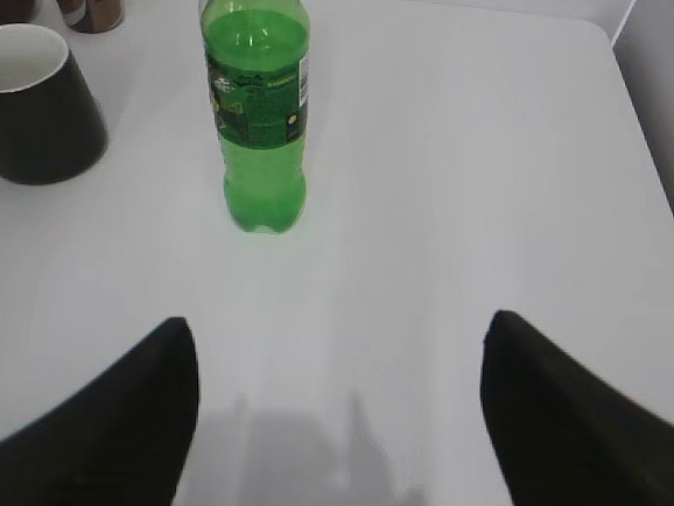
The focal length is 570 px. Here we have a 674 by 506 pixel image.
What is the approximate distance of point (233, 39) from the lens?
0.290 metres

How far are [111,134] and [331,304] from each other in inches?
9.24

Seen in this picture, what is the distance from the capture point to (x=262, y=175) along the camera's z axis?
0.365m

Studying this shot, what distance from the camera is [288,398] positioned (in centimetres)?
34.6

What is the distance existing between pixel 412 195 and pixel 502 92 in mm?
160

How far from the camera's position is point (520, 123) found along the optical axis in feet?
1.641

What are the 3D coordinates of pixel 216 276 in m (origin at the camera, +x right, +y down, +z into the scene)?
(-0.082, 0.016, 0.392)

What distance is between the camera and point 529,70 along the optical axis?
545 mm

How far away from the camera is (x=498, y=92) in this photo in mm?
524

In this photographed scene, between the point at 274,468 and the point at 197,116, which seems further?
the point at 197,116

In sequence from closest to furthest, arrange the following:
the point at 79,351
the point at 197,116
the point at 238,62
the point at 238,62
the point at 79,351
the point at 197,116

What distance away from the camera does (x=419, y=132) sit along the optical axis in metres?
0.486

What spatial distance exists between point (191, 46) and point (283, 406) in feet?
1.187

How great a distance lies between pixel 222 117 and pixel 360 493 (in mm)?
226

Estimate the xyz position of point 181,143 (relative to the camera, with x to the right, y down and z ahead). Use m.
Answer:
(-0.125, -0.088, 0.463)

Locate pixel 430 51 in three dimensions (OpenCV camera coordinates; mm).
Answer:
(92, -197, 555)

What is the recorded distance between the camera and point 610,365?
0.370 meters

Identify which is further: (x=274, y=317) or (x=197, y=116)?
(x=197, y=116)

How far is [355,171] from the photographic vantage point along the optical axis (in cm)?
45.6

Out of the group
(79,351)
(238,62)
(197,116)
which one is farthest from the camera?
(197,116)

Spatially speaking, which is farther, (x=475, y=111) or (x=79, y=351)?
(x=475, y=111)

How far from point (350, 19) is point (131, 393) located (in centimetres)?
55.6

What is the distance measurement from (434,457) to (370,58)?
14.57 inches
